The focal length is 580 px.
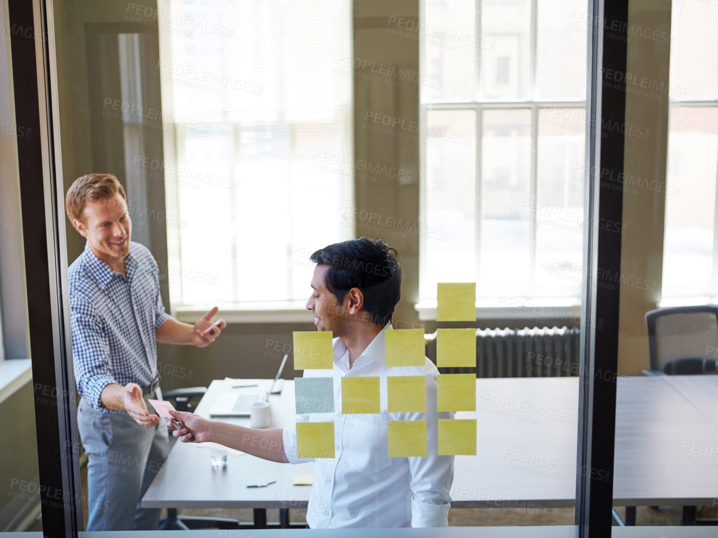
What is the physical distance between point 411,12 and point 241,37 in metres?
0.46

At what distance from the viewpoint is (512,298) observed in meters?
1.62

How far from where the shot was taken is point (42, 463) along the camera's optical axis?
1.39m

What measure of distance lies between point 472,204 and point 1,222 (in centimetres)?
156

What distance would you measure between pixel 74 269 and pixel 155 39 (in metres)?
0.64

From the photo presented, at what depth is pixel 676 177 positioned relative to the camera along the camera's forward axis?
1.63 m

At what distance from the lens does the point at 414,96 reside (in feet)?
5.17

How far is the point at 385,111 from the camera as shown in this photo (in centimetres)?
157

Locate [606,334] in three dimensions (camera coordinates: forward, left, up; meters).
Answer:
(1.36, -0.57, -0.15)

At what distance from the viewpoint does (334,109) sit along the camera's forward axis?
62.0 inches

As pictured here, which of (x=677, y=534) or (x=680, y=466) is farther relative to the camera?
(x=680, y=466)

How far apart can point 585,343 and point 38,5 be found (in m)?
1.49

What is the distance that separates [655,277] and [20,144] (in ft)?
5.44

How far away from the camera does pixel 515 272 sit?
1632mm

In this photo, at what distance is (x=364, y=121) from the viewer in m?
1.58

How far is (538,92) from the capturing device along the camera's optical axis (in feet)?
5.42

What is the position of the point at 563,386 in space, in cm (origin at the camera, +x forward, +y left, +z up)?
(161, -56, -32)

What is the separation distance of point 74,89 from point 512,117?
1.20 metres

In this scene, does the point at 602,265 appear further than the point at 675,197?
No

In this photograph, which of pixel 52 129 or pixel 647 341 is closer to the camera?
pixel 52 129

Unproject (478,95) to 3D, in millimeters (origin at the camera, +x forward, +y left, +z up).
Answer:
(1641, -337, 489)
